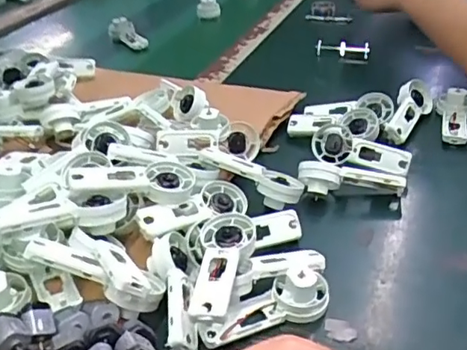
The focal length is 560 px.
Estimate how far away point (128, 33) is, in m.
0.809
